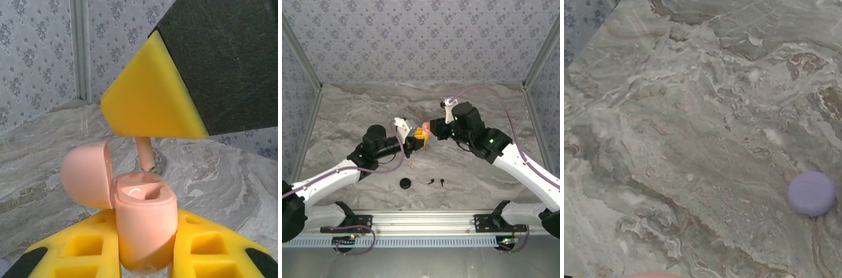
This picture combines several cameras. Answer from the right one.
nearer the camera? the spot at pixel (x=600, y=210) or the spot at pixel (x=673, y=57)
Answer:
the spot at pixel (x=600, y=210)
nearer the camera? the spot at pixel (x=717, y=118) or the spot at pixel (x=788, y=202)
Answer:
the spot at pixel (x=788, y=202)
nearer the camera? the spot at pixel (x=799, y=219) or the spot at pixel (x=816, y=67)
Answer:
the spot at pixel (x=799, y=219)
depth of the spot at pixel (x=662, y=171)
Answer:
19.9 in
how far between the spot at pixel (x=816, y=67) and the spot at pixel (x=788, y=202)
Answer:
7.8 in
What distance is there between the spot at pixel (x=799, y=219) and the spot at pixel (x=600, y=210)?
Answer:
10.2 in
